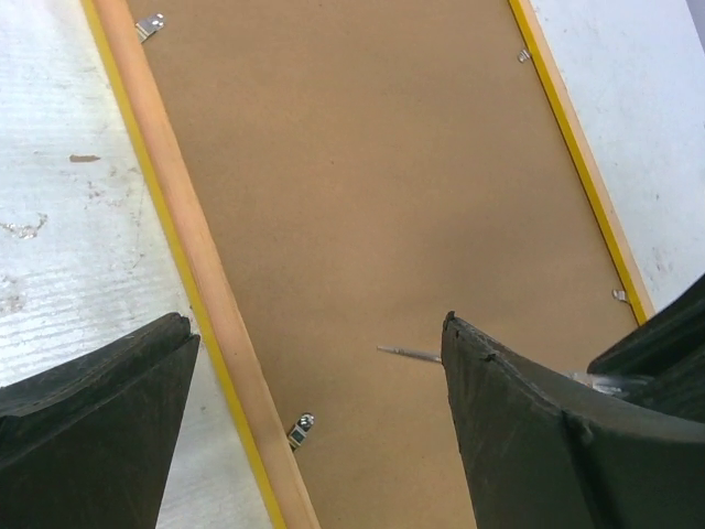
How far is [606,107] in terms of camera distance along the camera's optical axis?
1.499ft

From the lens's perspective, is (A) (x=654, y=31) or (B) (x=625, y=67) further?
(A) (x=654, y=31)

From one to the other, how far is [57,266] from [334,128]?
0.162 m

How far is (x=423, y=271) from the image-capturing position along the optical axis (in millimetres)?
291

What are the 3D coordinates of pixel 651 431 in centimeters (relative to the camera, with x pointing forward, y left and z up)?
(6.2, -3.8, -2.1)

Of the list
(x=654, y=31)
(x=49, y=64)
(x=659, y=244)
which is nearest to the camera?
(x=49, y=64)

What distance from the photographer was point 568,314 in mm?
352

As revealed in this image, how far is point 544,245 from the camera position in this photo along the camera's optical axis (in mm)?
354

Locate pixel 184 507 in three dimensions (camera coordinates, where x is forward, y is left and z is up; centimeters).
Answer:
(20.3, 7.4, -10.6)

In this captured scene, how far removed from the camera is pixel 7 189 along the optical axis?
0.195 metres

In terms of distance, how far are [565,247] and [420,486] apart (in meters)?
0.213

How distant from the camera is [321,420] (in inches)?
9.35

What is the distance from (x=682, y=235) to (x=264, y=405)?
45.5 cm

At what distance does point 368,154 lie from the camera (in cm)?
28.8

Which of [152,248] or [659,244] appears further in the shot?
[659,244]

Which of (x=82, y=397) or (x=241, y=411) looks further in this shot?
(x=241, y=411)

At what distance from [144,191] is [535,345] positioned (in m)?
0.262

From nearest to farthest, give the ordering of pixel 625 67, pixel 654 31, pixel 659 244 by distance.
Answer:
pixel 659 244 → pixel 625 67 → pixel 654 31

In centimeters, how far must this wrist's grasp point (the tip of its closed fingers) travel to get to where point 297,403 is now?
9.9

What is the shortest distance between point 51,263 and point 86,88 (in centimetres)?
8.6

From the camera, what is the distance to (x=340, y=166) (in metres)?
0.275

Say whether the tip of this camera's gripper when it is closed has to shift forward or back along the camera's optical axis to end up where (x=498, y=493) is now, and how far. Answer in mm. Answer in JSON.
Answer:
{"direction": "back", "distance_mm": 52}

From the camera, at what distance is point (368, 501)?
0.241 meters

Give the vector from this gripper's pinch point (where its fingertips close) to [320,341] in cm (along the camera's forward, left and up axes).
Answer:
(9.7, 0.5, -2.1)

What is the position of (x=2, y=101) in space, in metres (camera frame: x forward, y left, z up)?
(0.201, 0.153, 0.071)

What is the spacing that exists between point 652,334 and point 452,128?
20.5cm

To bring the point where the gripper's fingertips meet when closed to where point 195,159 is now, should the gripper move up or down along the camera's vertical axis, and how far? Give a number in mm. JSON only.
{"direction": "up", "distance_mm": 71}
